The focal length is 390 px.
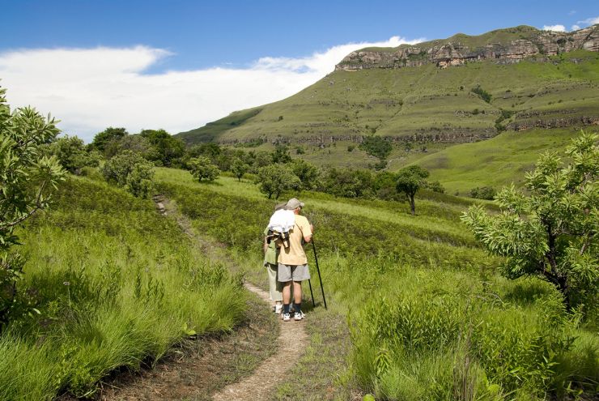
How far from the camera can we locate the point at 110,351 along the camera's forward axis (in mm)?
3904

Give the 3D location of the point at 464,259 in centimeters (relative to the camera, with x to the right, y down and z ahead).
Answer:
(923, 331, 2184)

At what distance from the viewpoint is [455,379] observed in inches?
125

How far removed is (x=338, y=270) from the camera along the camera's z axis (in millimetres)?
10688

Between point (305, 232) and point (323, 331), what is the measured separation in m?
1.85

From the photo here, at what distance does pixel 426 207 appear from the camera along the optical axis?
64.8 m

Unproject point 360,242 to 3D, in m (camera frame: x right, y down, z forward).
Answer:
(3.89, 2.68, 24.83)

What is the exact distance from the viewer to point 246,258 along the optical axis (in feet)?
45.5

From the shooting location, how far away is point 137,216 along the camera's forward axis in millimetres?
20609

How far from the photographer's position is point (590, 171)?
6.54m

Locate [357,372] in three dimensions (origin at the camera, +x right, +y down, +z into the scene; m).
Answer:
(0.60, 1.78, 4.04)

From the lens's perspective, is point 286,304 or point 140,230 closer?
point 286,304

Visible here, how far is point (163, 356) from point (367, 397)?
8.51ft

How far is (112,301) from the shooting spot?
473cm

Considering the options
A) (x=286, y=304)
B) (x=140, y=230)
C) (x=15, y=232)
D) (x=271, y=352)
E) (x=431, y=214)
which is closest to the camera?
(x=271, y=352)

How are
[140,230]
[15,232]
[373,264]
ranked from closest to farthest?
[15,232] → [373,264] → [140,230]

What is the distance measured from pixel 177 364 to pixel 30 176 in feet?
8.89

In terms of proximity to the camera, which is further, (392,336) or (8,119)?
(392,336)

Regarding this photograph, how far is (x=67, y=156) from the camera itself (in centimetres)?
4872

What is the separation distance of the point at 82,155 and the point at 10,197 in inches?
2263

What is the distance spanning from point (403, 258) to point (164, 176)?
42751 mm

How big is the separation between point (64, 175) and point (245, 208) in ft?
97.3
